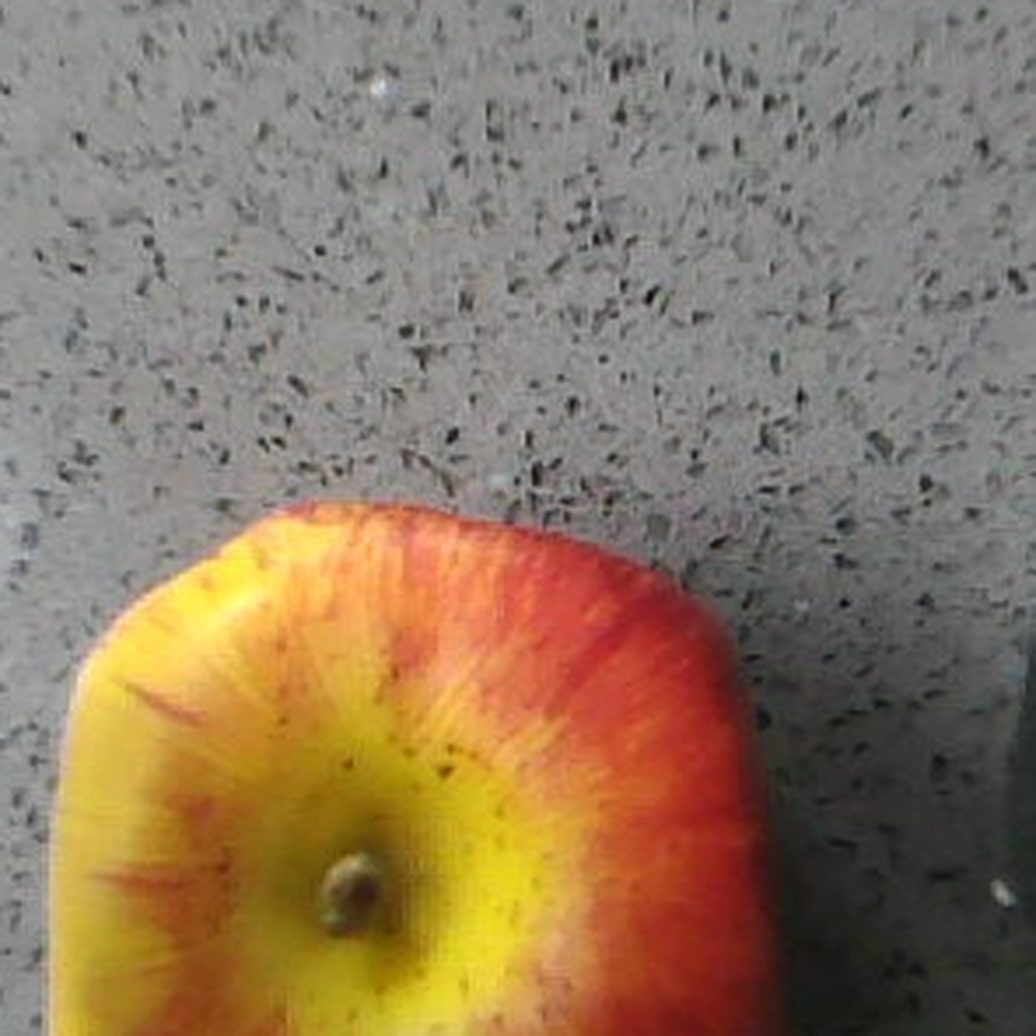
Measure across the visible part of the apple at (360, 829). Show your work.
Actual size ≈ 5.9 cm
Edge pixels: (54, 829), (764, 829)
Apparent size = 764 − 54 = 710 px
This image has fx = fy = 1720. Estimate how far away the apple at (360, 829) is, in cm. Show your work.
Depth = focal length × actual size ÷ apparent size = 1720 × 5.9 ÷ 710 = 14.3 cm
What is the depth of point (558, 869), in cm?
13.9
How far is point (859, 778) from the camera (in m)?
0.199
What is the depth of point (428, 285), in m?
0.220
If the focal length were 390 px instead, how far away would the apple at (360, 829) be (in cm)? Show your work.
Depth = focal length × actual size ÷ apparent size = 390 × 5.9 ÷ 710 = 3.2 cm
